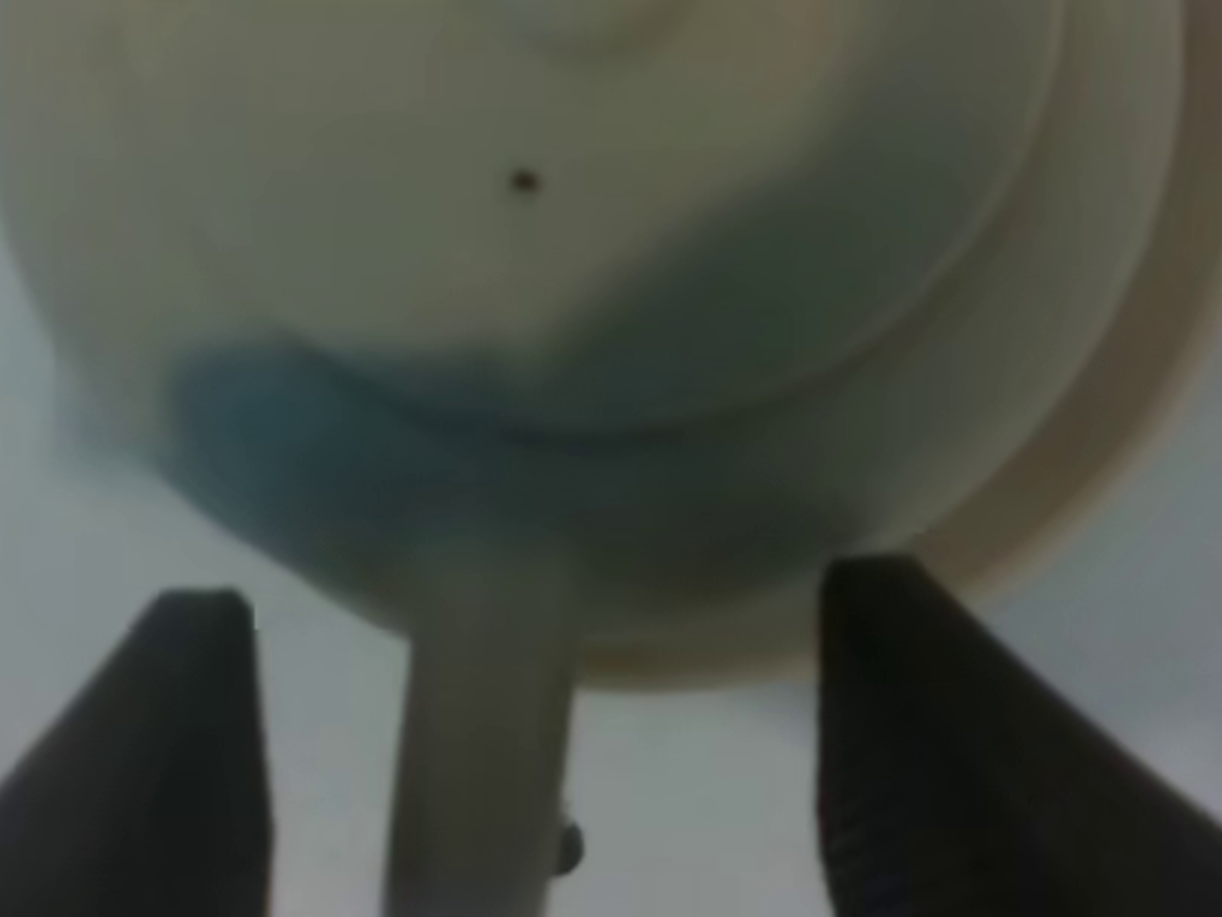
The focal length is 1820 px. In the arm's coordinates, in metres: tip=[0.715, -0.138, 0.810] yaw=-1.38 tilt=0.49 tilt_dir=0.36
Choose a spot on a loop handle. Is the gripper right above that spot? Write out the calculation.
Loop handle: at (486, 720)
Going straight down, the gripper lands at: (491, 657)
Offset right in the image ≈ 0.000 m
Offset up in the image ≈ -0.003 m
Image right, in the arm's axes = (cos(yaw), sin(yaw)) = (cos(-1.38), sin(-1.38)) = (0.190, -0.982)
Image up, in the arm's axes = (-sin(yaw), cos(yaw)) = (0.982, 0.190)
Move = offset right * image right + offset up * image up = 0.000 * (0.190, -0.982) + (-0.003) * (0.982, 0.190) = (-0.003, -0.001) m
Goal = tip + move = (0.715, -0.138) + (-0.003, -0.001) = (0.712, -0.139) m
Distance to move = sqrt((-0.003)^2 + (-0.001)^2) = 0.003 m
Lined up (within 0.02 m)? 0.003 < 0.02, so yes
